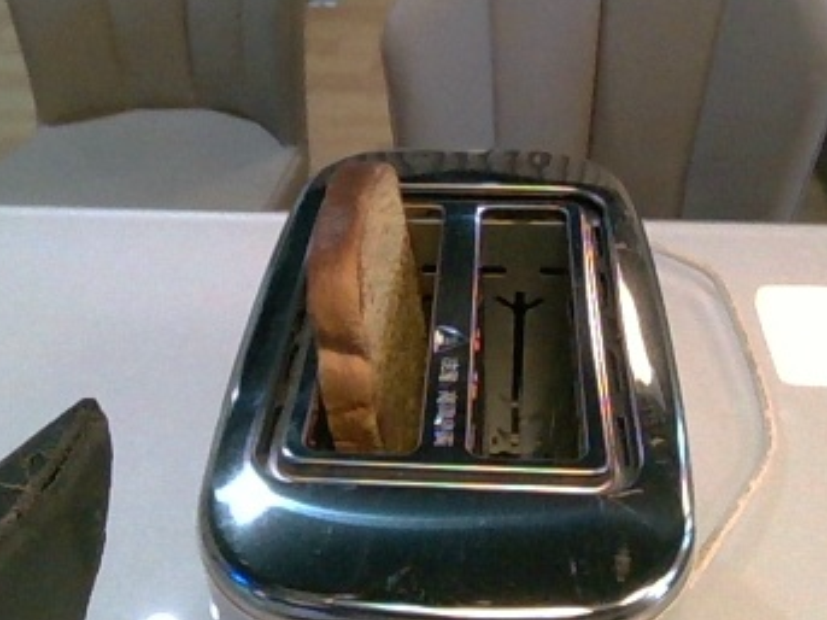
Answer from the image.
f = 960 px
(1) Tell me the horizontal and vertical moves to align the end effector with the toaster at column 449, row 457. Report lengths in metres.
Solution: Jog 0.001 m left and 0.141 m down.
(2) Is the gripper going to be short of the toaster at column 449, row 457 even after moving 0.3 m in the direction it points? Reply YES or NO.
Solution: NO
